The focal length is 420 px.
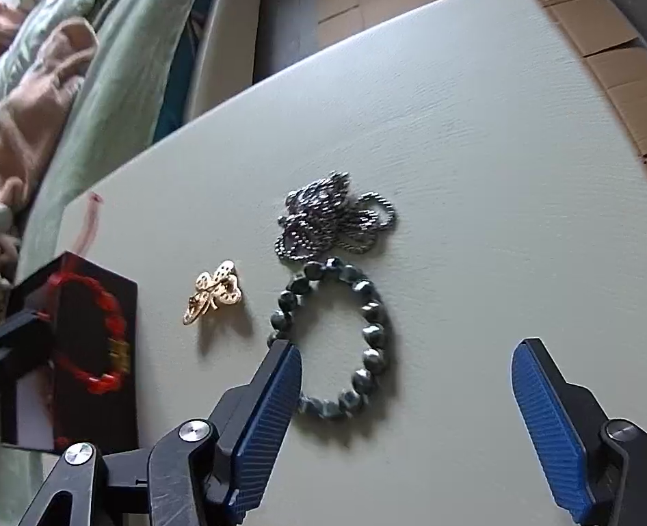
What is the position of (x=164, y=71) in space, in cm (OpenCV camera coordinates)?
(-26.6, -29.5, 59.1)

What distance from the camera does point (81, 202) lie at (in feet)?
1.17

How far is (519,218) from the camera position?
5.93 inches

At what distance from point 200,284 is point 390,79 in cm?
15.2

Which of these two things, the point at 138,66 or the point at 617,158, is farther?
the point at 138,66

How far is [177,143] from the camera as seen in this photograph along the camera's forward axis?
0.30 metres

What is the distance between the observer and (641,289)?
4.56 inches

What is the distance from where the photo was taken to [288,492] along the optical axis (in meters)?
0.17

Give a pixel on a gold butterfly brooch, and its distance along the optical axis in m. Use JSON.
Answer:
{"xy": [212, 297], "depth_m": 0.217}

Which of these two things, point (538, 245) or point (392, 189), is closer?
point (538, 245)

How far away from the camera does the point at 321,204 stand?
0.624ft

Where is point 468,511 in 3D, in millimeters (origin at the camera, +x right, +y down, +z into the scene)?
(47, 91, 126)

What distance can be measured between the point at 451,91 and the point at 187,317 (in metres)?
0.18

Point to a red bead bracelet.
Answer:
(89, 338)

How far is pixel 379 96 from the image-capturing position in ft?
0.69

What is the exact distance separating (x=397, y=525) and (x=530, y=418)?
0.263 feet

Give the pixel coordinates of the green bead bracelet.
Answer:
[336,338]

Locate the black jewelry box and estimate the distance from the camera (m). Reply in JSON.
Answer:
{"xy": [97, 427], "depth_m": 0.201}

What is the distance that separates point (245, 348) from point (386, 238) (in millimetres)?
87

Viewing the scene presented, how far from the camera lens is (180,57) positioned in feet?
2.16

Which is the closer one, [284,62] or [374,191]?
[374,191]
